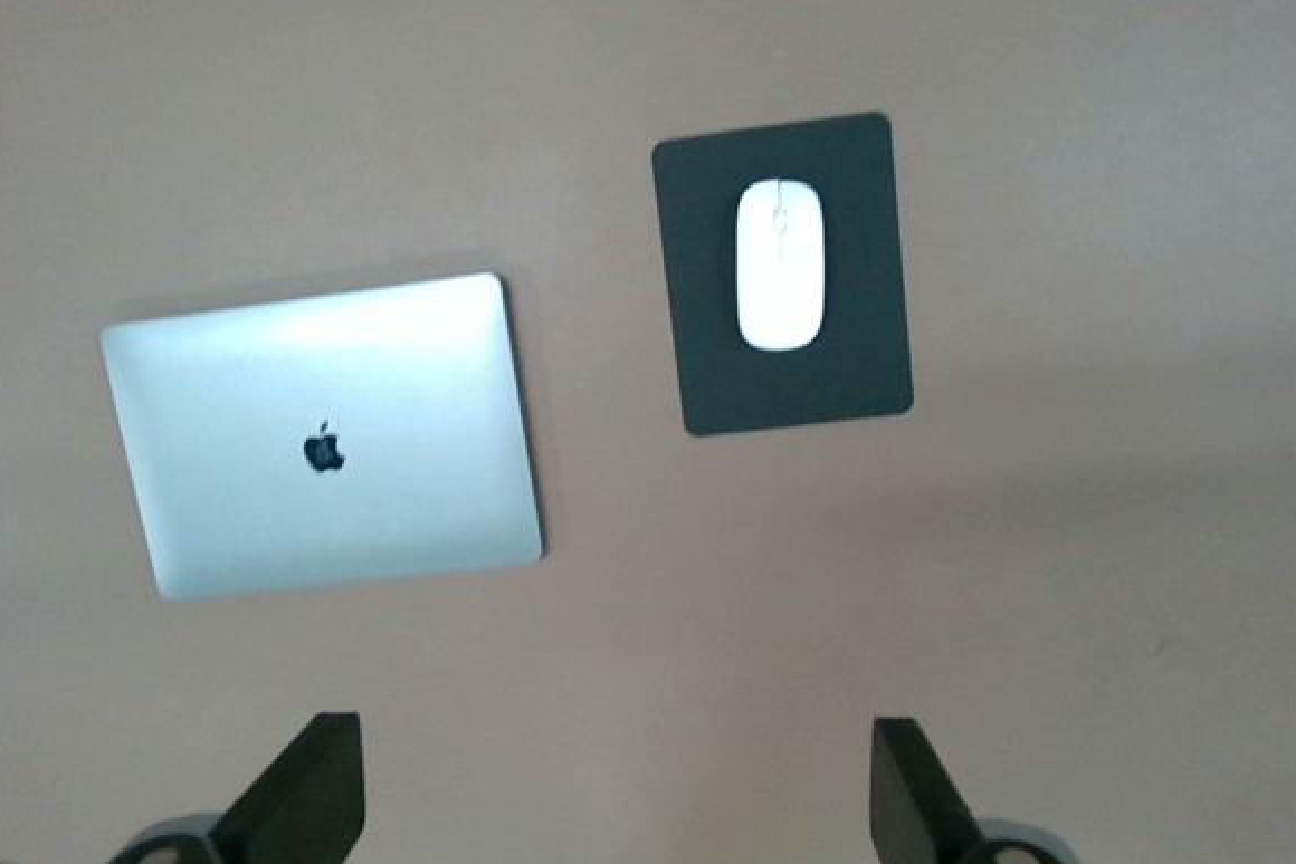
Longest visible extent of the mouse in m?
0.11 metres
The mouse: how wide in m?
0.06 metres
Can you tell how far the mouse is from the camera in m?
0.58 metres
